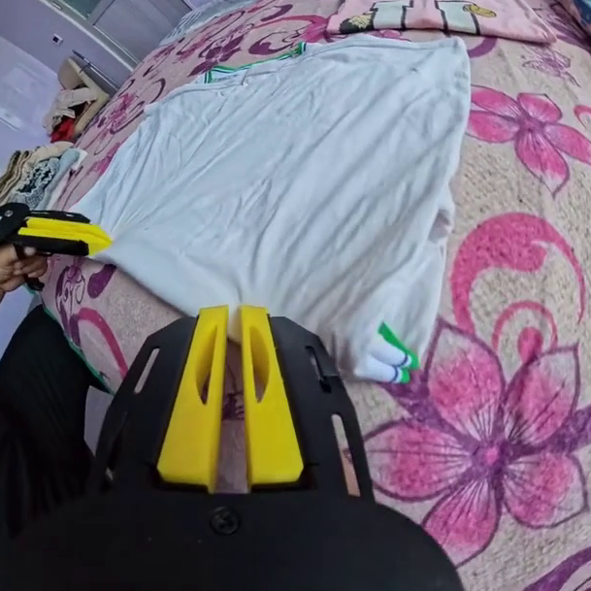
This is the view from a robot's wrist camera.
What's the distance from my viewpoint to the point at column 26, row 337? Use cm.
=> Relative to the camera, the point at column 26, row 337 sits at a depth of 38.4 cm.
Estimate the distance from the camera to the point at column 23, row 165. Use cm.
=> The camera depth at the point at column 23, row 165 is 45.2 cm.
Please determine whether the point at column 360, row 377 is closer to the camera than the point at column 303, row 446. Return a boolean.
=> false
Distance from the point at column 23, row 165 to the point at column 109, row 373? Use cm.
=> Between the point at column 109, row 373 and the point at column 23, row 165, the distance is 71.4 cm.
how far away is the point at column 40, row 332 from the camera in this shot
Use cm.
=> From the viewpoint of this photo, the point at column 40, row 332 is 39.9 cm away.
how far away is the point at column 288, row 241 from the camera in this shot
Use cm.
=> The point at column 288, row 241 lies at roughly 19.0 cm from the camera.
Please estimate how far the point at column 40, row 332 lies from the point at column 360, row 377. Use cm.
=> Going straight from the point at column 40, row 332 to the point at column 360, row 377 covers 62.0 cm.
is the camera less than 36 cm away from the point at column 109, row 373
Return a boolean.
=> true
